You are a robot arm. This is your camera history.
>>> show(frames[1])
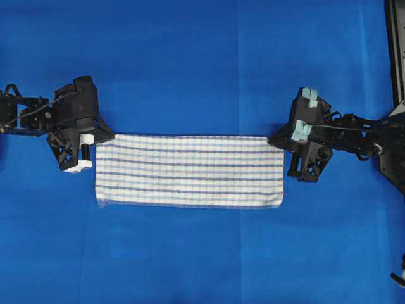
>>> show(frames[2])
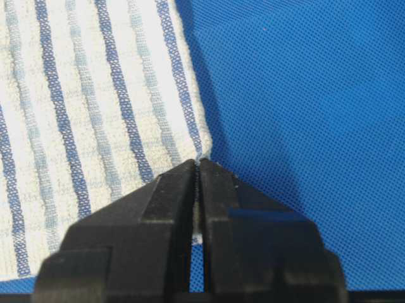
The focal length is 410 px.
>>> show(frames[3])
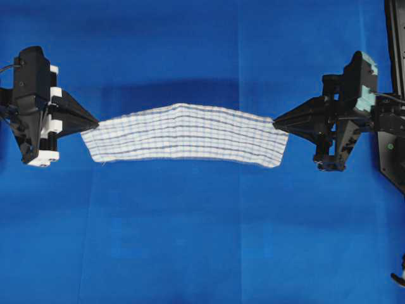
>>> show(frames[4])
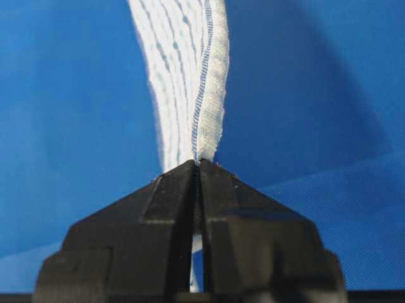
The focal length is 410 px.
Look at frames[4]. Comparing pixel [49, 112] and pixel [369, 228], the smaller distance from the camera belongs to pixel [369, 228].
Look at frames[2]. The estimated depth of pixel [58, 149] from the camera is 17.5 cm.
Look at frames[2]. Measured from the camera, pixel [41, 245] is 17.4 cm away.
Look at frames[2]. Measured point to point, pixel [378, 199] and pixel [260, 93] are 6.6 cm apart.
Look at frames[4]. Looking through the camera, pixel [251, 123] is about 33.1 cm away.
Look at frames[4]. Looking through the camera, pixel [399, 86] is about 32.0 cm away.
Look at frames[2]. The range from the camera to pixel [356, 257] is 16.5 cm.
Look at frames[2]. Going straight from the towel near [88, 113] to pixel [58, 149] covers 2.0 cm.
